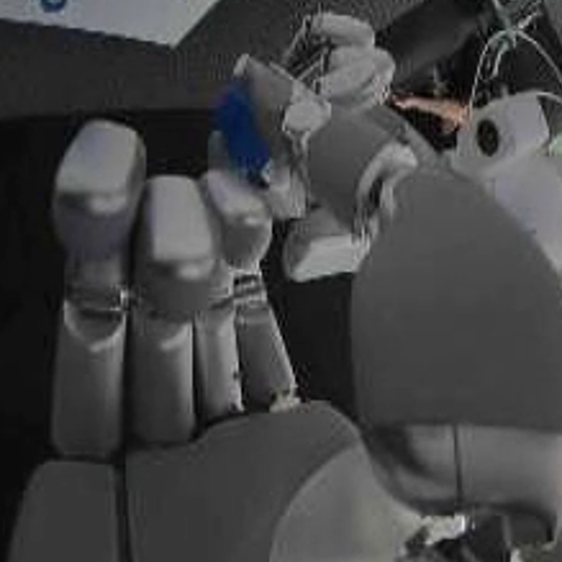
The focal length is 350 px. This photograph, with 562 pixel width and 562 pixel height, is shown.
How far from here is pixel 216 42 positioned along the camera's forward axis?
355mm

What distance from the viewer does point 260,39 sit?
40.4cm

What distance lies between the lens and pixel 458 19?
1117 millimetres

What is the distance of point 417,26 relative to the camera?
115.9 cm

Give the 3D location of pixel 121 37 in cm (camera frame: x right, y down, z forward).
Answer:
(-14.3, -16.5, 25.3)

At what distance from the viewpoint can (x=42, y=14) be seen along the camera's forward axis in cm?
17.0

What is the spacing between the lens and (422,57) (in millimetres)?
1286

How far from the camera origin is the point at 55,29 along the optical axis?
0.196 meters

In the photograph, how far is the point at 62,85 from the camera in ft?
0.864

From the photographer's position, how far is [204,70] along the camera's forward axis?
1.331 feet
